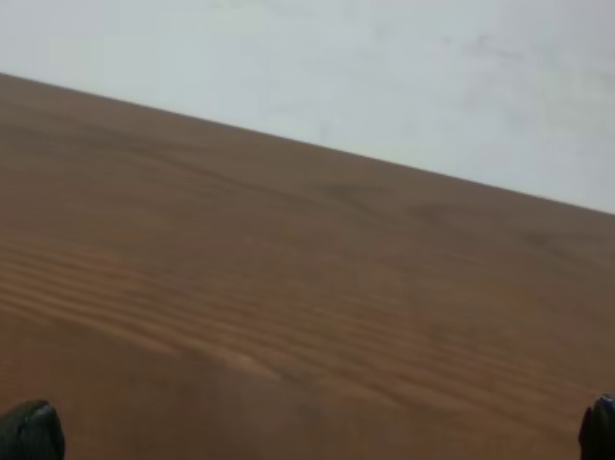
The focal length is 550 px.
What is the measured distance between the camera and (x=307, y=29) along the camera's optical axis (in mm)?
548

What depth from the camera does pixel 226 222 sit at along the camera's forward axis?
1.478 ft

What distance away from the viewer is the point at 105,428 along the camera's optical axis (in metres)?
0.274

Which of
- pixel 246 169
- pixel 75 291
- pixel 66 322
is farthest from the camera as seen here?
pixel 246 169

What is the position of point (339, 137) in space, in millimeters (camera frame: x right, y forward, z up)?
(36, 600, 100)

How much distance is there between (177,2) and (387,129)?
0.249 meters

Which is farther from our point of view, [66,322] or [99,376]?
[66,322]

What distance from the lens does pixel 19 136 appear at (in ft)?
1.672

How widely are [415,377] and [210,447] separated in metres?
0.133

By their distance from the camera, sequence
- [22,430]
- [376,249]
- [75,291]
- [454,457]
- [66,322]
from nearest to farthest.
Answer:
[22,430] < [454,457] < [66,322] < [75,291] < [376,249]

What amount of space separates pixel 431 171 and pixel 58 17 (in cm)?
42.6

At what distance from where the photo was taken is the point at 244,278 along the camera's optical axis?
392 mm

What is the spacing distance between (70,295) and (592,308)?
0.391 metres

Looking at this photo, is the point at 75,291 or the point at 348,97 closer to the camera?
the point at 75,291

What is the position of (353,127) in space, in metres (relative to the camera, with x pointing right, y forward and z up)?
(0.050, 0.592, 0.110)

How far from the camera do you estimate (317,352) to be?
34.4cm

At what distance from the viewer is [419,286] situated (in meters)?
0.421

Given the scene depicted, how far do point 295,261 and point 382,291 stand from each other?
69 millimetres

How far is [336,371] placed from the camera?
0.333 metres

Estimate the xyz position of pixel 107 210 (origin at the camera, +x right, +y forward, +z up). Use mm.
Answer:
(-156, 435, 15)

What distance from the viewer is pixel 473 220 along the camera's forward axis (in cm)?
52.9

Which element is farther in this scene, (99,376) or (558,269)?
(558,269)

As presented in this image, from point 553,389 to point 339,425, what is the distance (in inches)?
5.94
